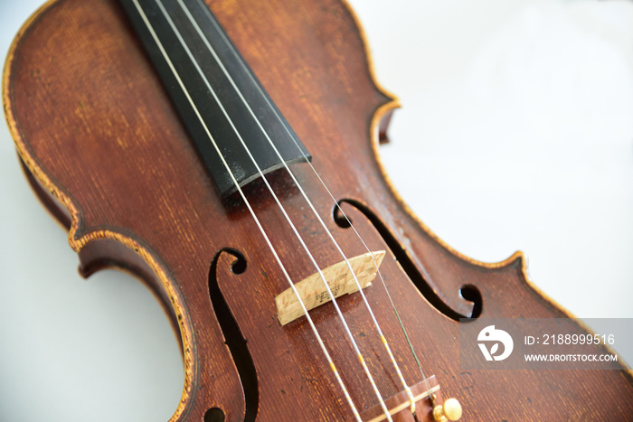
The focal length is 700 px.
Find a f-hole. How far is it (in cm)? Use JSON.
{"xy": [410, 265], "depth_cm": 26.6}
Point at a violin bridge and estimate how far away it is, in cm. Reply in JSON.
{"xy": [334, 282], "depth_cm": 24.4}
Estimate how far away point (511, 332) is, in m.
0.256
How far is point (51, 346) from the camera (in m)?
0.298
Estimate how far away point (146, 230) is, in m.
0.269
